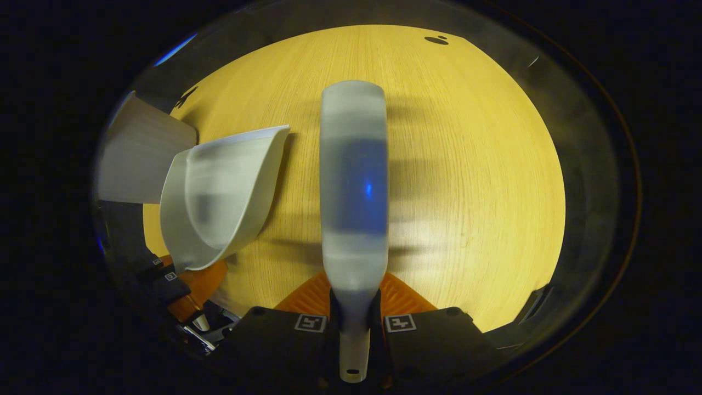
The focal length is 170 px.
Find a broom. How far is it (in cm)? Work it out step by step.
Position in the image: (354, 186)
Edges: (321, 232), (387, 232)
Size in pixels = 387 − 321 = 66 px
Physical size ≈ 3.4 cm
Depth = focal length × physical size / size in pixels = 170 × 3.4 / 66 = 8.8 cm
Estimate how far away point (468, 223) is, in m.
0.137
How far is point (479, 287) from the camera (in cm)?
12.7
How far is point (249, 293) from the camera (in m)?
0.168
